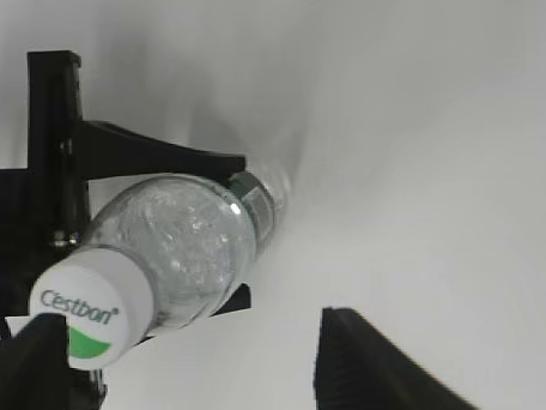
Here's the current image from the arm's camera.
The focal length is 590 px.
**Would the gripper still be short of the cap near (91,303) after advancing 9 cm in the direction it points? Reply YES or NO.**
NO

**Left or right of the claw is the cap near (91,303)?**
left

